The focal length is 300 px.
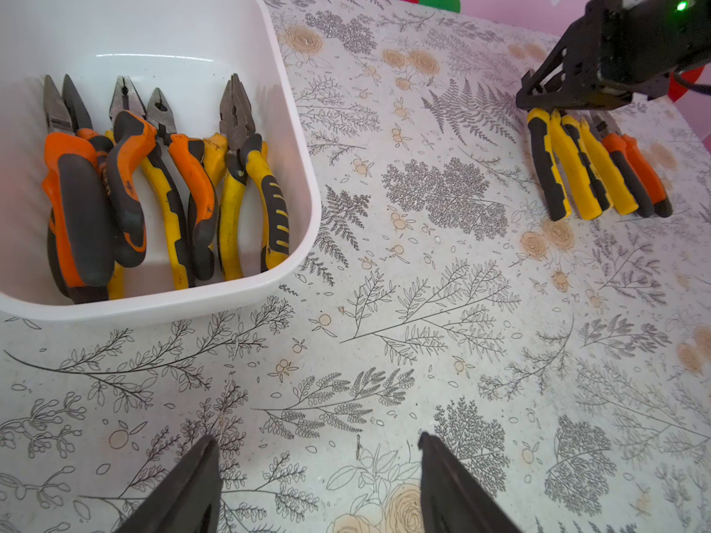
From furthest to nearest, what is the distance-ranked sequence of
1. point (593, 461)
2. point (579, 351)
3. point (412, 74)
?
point (412, 74), point (579, 351), point (593, 461)

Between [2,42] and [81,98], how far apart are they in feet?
0.164

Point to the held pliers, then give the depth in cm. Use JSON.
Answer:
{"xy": [547, 162], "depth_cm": 32.5}

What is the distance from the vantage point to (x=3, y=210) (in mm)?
132

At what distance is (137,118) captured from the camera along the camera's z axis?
0.174 meters

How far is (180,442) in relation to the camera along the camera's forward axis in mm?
154

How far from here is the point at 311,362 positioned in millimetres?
192

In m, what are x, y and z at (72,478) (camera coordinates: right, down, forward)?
(-0.144, 0.101, 0.135)

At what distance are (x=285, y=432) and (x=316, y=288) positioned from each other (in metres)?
0.089

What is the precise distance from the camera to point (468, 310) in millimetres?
245

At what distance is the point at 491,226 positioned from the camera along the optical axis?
0.288 metres

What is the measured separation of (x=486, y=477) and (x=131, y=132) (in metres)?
0.298

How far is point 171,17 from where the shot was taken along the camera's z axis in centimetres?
21.2

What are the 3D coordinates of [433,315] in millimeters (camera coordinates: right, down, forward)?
(58, 36, 233)

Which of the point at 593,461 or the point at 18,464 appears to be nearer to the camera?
the point at 18,464

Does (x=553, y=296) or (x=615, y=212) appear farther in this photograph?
(x=615, y=212)

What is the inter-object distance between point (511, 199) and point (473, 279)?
4.12 inches

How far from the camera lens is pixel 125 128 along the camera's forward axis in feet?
0.551
